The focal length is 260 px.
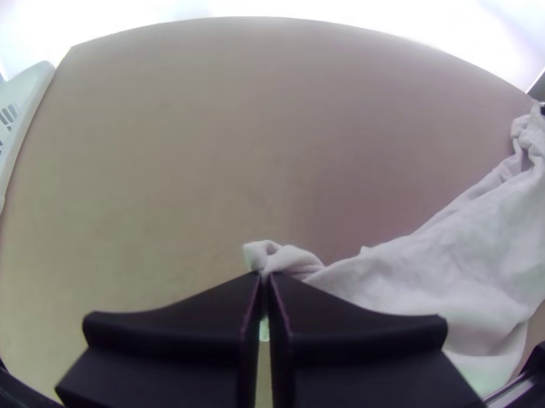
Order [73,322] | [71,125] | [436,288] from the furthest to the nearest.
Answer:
1. [71,125]
2. [436,288]
3. [73,322]

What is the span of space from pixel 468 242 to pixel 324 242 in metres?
0.13

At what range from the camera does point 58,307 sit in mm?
124

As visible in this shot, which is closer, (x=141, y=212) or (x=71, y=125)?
(x=141, y=212)

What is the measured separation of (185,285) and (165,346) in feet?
0.38

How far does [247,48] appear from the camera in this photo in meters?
0.26

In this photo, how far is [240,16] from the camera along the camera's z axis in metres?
0.30

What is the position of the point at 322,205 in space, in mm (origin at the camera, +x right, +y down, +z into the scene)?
(35, 1, 180)

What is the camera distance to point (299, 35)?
0.933 feet

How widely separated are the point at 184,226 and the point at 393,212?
15.2 cm

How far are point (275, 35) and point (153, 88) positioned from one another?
0.17m

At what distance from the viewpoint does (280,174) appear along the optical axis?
187 mm

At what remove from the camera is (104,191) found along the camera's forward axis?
0.17 meters

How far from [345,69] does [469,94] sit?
0.24 meters

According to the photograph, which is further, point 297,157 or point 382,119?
point 382,119

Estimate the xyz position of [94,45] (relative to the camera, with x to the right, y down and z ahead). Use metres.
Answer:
(-0.247, -0.226, 0.252)

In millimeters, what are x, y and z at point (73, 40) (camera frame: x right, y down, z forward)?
(-313, -266, 262)

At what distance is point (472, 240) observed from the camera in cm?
17.4

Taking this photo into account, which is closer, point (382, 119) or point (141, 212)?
point (141, 212)

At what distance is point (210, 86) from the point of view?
221 millimetres

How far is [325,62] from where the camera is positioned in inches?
10.25

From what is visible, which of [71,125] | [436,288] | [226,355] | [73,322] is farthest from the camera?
[71,125]

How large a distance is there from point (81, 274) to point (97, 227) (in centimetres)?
3.6
